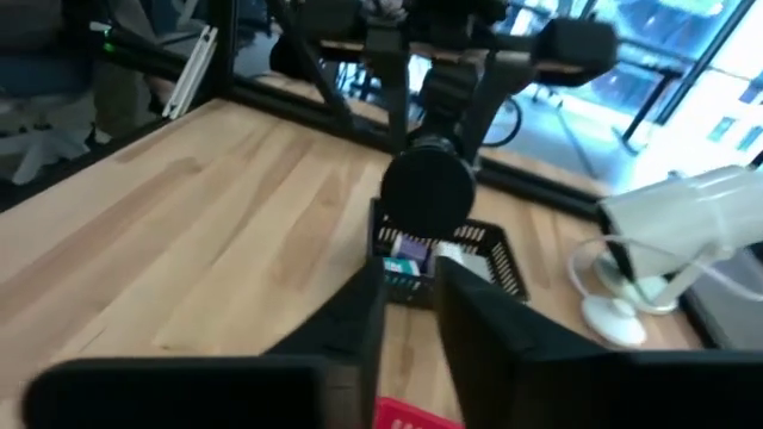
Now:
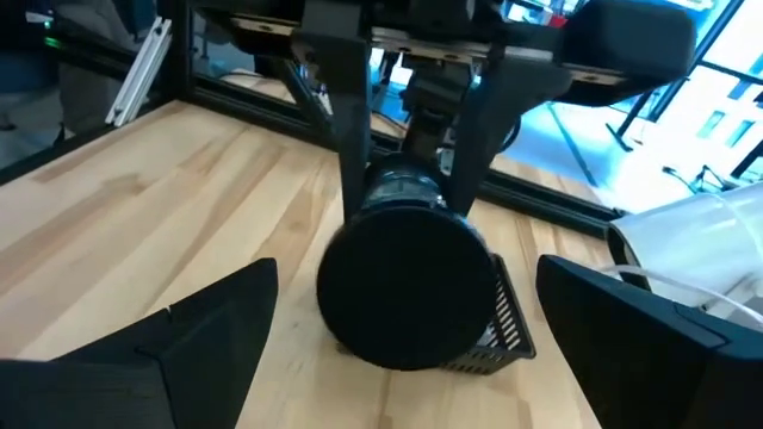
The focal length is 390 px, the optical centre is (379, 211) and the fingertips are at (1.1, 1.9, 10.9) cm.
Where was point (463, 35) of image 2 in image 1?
[469, 45]
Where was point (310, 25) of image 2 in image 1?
[371, 43]
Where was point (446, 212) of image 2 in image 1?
[457, 157]
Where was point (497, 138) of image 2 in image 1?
[492, 109]
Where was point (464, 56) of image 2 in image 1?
[472, 58]
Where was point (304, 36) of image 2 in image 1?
[368, 50]
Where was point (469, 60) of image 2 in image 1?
[475, 60]
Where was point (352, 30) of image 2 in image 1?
[396, 45]
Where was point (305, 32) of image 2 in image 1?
[368, 48]
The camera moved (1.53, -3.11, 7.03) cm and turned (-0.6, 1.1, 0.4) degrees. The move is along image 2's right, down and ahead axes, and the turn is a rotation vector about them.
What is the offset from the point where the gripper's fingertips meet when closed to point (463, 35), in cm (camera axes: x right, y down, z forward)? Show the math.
In image 1: (469, 45)
Lens distortion: small
Corrected for the turn = (469, 45) rotated by (0.6, -1.1, -0.4) degrees = (460, 40)
Shift in y = 40 - 35 = 5 px, too small to triangulate
Depth by eye ≈ 15.8 cm
Right of the camera = (x - centre x) * depth / focal length = (463 - 379) * 15.8 / 390 = 3.4 cm
Down from the camera = (y - centre y) * depth / focal length = (35 - 211) * 15.8 / 390 = -7.1 cm
Offset = (right, down, depth) - fingertips = (3.4, -7.1, 15.8) - (1.1, 1.9, 10.9) = (2.3, -9.0, 4.9) cm
Would closing now pinch that exact spot? no
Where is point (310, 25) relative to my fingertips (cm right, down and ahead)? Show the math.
In image 1: (371, 43)
Lens distortion: small
Corrected for the turn = (371, 43) rotated by (0.6, -1.1, -0.4) degrees = (362, 38)
Shift in x = 362 - 310 = 52 px
Pixels from centre = 362 - 379 = -17 px
Depth = (focal length * move right - pixels from centre * move ahead) / shift = (390 * 1.53 - (-17) * 7.03) / 52 = (596.7 - (-119.51)) / 52 = 716.21 / 52 = 13.8 cm
Right of the camera = (x - centre x) * depth / focal length = (310 - 379) * 13.8 / 390 = -2.4 cm
Down from the camera = (y - centre y) * depth / focal length = (25 - 211) * 13.8 / 390 = -6.6 cm
Offset = (right, down, depth) - fingertips = (-2.4, -6.6, 13.8) - (1.1, 1.9, 10.9) = (-3.5, -8.5, 2.9) cm
Would closing now pinch that exact spot? no
